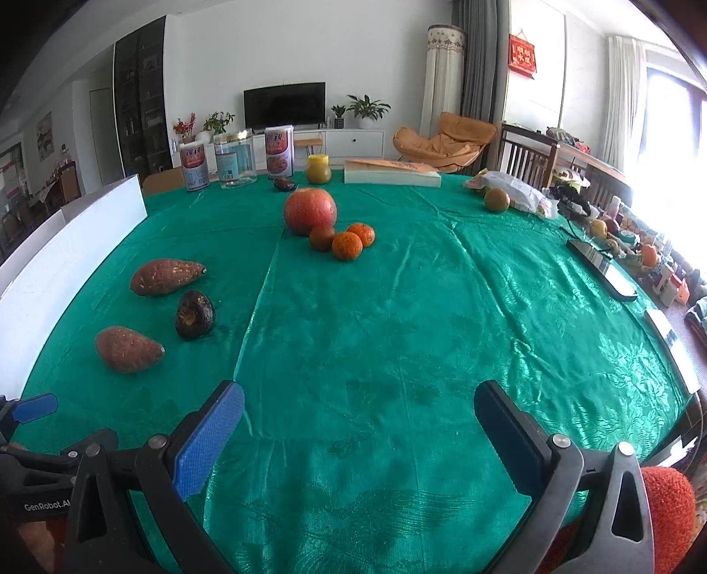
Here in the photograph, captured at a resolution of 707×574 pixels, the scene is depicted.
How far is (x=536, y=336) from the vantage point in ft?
0.733

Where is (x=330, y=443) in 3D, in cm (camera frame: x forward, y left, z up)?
(15.3, 1.7, -8.6)

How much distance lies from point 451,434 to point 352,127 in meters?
3.430

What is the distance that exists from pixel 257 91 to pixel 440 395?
11.484 ft

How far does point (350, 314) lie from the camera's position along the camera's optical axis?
0.795 ft

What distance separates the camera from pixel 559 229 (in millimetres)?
445

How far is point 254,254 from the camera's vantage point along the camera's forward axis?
1.034 feet

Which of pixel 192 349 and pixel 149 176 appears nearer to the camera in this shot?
pixel 192 349

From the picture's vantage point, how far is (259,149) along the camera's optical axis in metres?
2.607

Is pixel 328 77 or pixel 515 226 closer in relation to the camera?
pixel 515 226

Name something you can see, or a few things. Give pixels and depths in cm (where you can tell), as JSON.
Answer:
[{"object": "book", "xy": [391, 172], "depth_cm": 53.6}, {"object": "large red fruit", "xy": [310, 211], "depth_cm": 32.0}, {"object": "dark round fruit", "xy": [195, 315], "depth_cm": 20.4}, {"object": "white box wall", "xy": [66, 247]}, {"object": "small dark fruit", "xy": [284, 183], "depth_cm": 48.5}, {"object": "yellow-green fruit", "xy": [319, 172], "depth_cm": 51.3}]

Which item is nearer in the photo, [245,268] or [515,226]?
[245,268]

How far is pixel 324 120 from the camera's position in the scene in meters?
2.666

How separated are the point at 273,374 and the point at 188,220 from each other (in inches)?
14.85

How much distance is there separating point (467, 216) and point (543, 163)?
6.394 feet

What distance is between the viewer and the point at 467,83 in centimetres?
215.1

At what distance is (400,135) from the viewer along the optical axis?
80.25 inches

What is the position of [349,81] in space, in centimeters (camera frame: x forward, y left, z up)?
(238.9, 10.1, 260.3)
